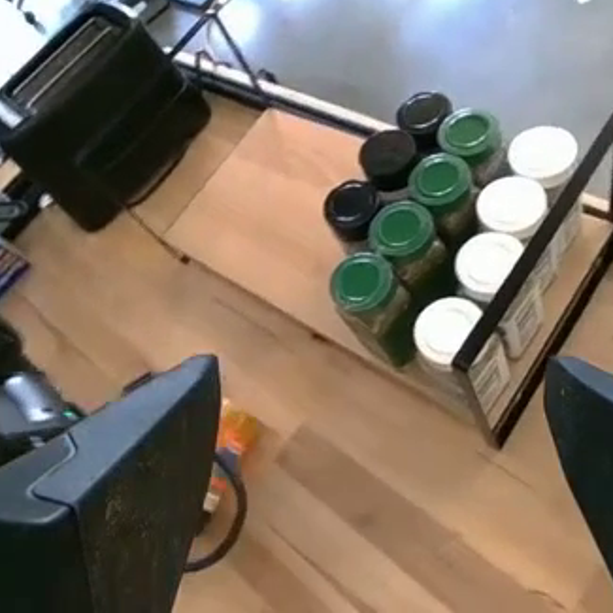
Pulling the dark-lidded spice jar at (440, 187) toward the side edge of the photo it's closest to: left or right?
right
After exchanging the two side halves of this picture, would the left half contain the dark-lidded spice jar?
yes
